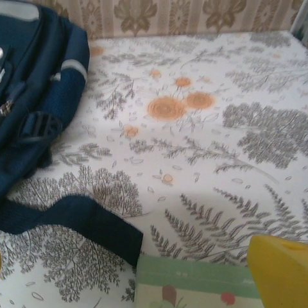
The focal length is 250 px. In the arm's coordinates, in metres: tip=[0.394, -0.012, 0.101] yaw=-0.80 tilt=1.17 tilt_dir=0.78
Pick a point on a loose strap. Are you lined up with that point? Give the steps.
Loose strap: at (80, 222)
Spot straight below the gripper: (129, 302)
Offset right in the image ≈ -0.027 m
Offset up in the image ≈ 0.036 m
Image right, in the arm's axes = (cos(yaw), sin(yaw)) = (cos(-0.80), sin(-0.80)) = (0.697, -0.717)
Image up, in the arm's axes = (-sin(yaw), cos(yaw)) = (0.717, 0.697)
Move = offset right × image right + offset up × image up = -0.027 × (0.697, -0.717) + 0.036 × (0.717, 0.697) = (0.007, 0.044) m
Target = tip + move = (0.394, -0.012) + (0.007, 0.044) = (0.401, 0.032) m
Length of the move = √(0.007² + 0.044²) = 0.045 m
Lined up (within 0.02 m)? 0.045 ≥ 0.02, so no
